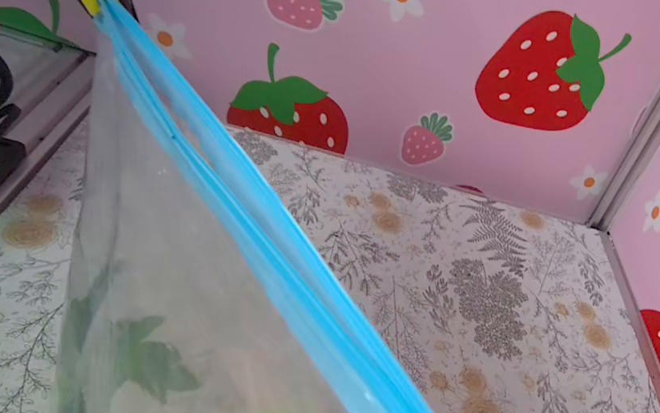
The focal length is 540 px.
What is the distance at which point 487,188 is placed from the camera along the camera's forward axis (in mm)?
870

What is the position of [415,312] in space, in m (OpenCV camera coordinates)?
(0.096, 0.111, 0.598)

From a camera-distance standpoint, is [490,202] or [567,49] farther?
[490,202]

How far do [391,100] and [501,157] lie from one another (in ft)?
0.628

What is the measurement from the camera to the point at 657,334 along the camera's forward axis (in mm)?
639

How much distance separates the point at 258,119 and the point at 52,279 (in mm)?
380

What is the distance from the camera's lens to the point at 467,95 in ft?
2.589

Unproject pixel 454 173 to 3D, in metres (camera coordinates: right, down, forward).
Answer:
(0.202, -0.051, 0.863)

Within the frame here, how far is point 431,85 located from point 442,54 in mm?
46

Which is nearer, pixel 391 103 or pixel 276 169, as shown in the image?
pixel 276 169

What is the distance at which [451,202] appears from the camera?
30.56 inches

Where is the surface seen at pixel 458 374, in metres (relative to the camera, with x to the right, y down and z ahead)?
(0.133, 0.165, 0.541)

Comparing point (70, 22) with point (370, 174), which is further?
point (70, 22)

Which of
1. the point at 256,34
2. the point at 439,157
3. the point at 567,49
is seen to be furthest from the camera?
the point at 439,157

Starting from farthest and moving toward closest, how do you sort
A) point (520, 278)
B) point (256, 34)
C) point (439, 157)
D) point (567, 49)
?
point (439, 157) → point (256, 34) → point (567, 49) → point (520, 278)

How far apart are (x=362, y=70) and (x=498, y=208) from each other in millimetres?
267

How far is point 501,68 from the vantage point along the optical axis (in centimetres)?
75.9

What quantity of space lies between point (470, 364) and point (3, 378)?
1.281 feet

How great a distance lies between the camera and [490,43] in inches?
29.27

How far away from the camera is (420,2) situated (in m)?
0.733

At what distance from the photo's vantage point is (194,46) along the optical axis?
82.2 cm

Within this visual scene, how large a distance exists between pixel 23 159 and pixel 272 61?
0.304 meters

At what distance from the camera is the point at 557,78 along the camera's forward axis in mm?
751
